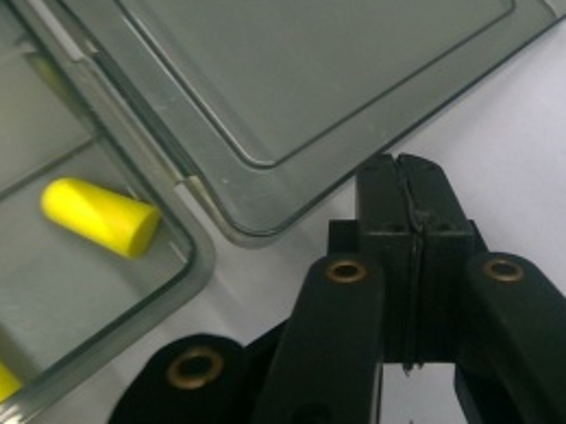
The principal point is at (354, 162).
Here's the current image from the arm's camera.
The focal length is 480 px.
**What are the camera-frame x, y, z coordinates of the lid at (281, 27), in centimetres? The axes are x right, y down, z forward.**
(-2.1, -4.0, 13.8)

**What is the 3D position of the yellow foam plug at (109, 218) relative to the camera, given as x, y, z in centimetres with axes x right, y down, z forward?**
(-5.3, 1.2, 10.3)

